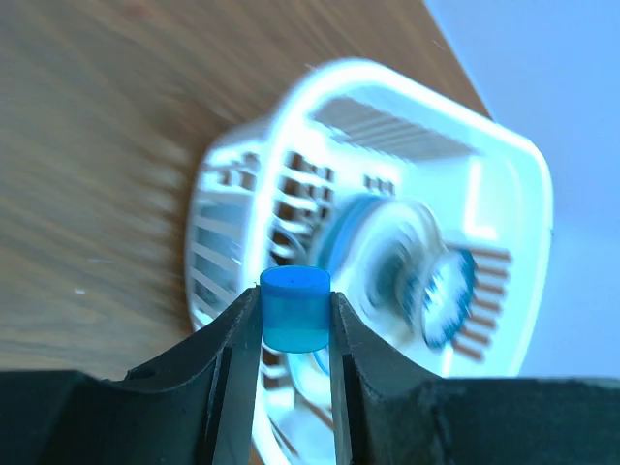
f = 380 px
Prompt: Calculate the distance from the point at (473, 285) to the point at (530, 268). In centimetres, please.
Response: About 7.6 cm.

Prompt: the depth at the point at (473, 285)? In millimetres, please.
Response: Approximately 454 mm.

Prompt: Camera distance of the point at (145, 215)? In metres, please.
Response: I'd estimate 0.318 m.

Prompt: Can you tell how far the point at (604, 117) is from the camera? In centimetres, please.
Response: 56.0 cm or so.

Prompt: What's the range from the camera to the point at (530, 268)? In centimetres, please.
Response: Around 45.9 cm.

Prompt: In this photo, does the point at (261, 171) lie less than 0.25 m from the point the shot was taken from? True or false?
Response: True.

